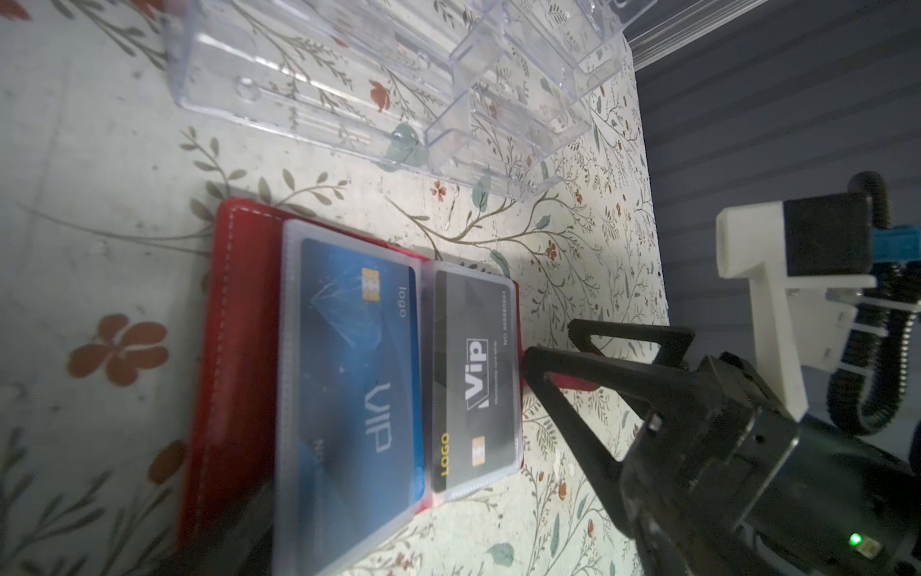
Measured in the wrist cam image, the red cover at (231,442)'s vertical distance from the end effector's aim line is 0.5 in up.
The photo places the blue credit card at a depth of 4.1 in.
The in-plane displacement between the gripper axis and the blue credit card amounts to 1.3 in left and 0.3 in up.
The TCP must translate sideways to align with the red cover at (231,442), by 2.5 in left.
